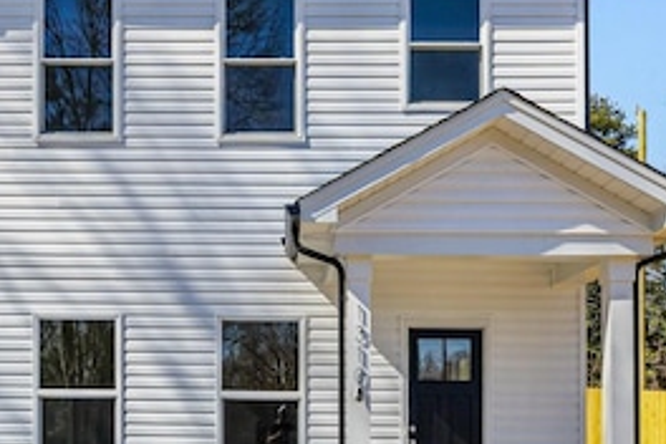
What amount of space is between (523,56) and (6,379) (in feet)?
20.0

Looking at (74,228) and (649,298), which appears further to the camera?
(649,298)

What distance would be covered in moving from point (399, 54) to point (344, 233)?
2.49 m

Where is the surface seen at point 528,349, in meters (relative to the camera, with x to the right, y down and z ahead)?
(1.91, 1.23, 9.76)

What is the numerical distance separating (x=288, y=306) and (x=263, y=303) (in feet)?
0.83

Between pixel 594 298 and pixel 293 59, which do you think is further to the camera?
pixel 594 298

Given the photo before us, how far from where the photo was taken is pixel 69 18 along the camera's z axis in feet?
31.8

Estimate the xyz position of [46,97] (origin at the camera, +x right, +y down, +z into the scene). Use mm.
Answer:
(-2944, -1286, 9678)

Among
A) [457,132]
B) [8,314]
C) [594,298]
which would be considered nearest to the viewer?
[457,132]

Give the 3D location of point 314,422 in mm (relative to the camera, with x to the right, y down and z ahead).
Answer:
(-197, 1944, 9630)

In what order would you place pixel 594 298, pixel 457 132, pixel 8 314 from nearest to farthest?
pixel 457 132
pixel 8 314
pixel 594 298

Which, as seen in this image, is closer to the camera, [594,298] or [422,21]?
[422,21]

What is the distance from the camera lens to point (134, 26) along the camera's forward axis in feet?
31.8

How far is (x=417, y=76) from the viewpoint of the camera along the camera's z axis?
9765 mm

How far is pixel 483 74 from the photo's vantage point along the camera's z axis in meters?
9.72

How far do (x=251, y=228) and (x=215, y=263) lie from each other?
1.63ft

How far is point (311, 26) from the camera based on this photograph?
9.71 m

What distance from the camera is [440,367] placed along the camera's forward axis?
9.81 m

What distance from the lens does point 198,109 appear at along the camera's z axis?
31.8ft

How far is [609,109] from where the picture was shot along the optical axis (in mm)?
26723

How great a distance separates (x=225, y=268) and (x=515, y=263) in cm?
289

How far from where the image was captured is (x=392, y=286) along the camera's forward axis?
971 centimetres

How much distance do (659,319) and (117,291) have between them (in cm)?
2211
